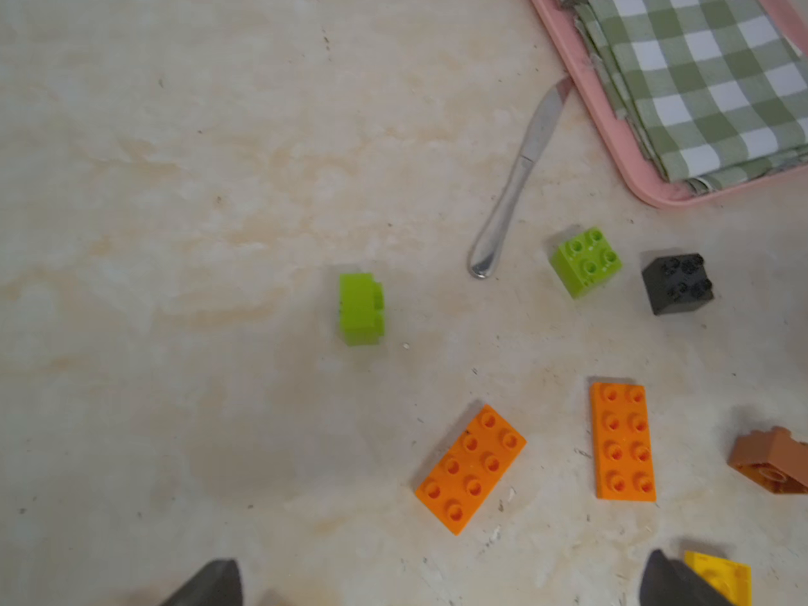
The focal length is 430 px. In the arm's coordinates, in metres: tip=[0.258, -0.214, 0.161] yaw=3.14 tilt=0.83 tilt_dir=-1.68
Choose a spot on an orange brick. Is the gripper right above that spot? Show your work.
Orange brick: at (457, 486)
Going straight down, the gripper lands at: (401, 529)
Error right in the picture ≈ 0.030 m
Error up in the picture ≈ 0.021 m
Picture right, in the arm's axes = (cos(yaw), sin(yaw)) = (cos(3.14), sin(3.14)) = (-1.000, 0.002)
Picture up, in the arm's axes = (-sin(yaw), cos(yaw)) = (-0.002, -1.000)
Move = error right × picture right + error up × picture up = 0.030 × (-1.000, 0.002) + 0.021 × (-0.002, -1.000) = (-0.030, -0.021) m
Goal = tip + move = (0.258, -0.214) + (-0.030, -0.021) = (0.228, -0.235) m
Length of the move = √((-0.030)² + (-0.021)²) = 0.037 m
Lined up (within 0.02 m)? 0.037 ≥ 0.02, so no
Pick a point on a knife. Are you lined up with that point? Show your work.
Knife: at (483, 256)
Going straight down, the gripper lands at: (401, 529)
Error right in the picture ≈ 0.052 m
Error up in the picture ≈ 0.157 m
Picture right, in the arm's axes = (cos(yaw), sin(yaw)) = (cos(3.14), sin(3.14)) = (-1.000, 0.002)
Picture up, in the arm's axes = (-sin(yaw), cos(yaw)) = (-0.002, -1.000)
Move = error right × picture right + error up × picture up = 0.052 × (-1.000, 0.002) + 0.157 × (-0.002, -1.000) = (-0.052, -0.157) m
Goal = tip + move = (0.258, -0.214) + (-0.052, -0.157) = (0.206, -0.371) m
Length of the move = √((-0.052)² + (-0.157)²) = 0.165 m
Lined up (within 0.02 m)? 0.165 ≥ 0.02, so no
